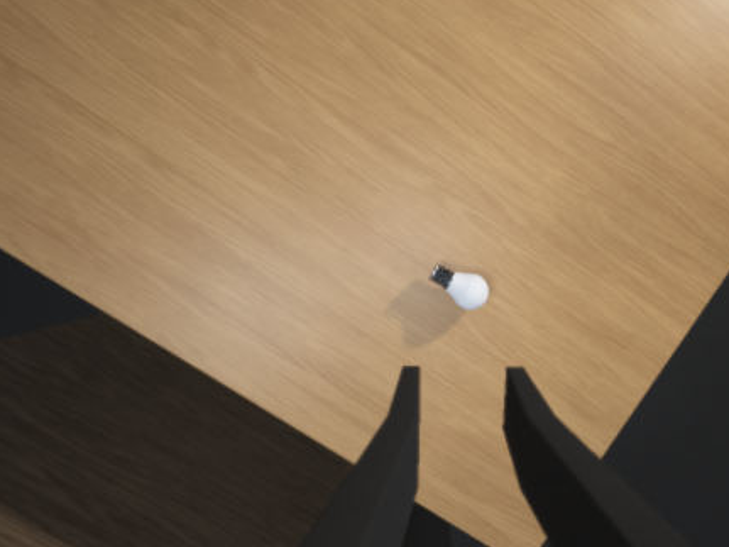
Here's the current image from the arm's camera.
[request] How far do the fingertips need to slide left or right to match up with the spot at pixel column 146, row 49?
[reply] 23.6cm left
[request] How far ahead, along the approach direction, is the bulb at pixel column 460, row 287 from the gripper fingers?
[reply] 22.5cm
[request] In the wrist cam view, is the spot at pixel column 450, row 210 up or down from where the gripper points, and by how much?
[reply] 1.8cm up
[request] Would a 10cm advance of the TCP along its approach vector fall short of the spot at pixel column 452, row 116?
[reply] yes
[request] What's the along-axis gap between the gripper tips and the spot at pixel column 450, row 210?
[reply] 26.3cm
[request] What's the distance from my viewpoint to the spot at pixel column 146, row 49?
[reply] 33.7cm
